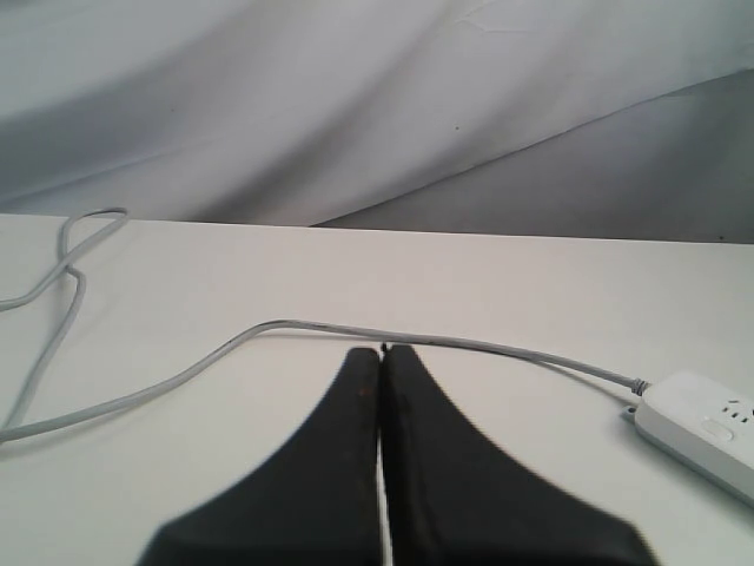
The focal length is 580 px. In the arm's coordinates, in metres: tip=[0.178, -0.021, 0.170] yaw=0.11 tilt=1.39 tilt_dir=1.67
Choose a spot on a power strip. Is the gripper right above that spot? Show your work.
Power strip: pixel (700, 421)
Spot straight below the gripper: below the picture
Gap right in the picture ≈ 0.225 m
Gap up in the picture ≈ 0.187 m
Picture right, in the arm's axes = (cos(yaw), sin(yaw)) = (cos(0.11), sin(0.11)) = (0.994, 0.110)
Picture up, in the arm's axes = (-sin(yaw), cos(yaw)) = (-0.110, 0.994)
Move = gap right * picture right + gap up * picture up = 0.225 * (0.994, 0.110) + 0.187 * (-0.110, 0.994) = (0.203, 0.211) m
Target = tip + move = (0.178, -0.021) + (0.203, 0.211) = (0.381, 0.190) m
Distance to move = sqrt(0.203^2 + 0.211^2) = 0.293 m
Lined up (within 0.02 m)? 0.293 >= 0.02, so no
